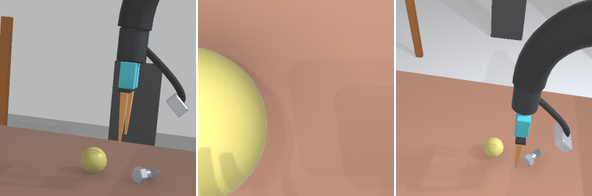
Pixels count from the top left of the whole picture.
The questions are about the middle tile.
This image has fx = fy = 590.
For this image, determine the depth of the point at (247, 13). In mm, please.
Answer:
211mm.
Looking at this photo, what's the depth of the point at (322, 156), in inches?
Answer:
10.5in.
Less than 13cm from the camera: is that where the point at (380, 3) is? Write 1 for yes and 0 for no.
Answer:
0
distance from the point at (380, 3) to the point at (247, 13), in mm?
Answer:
47mm.
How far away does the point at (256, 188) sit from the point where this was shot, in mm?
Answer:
287mm.
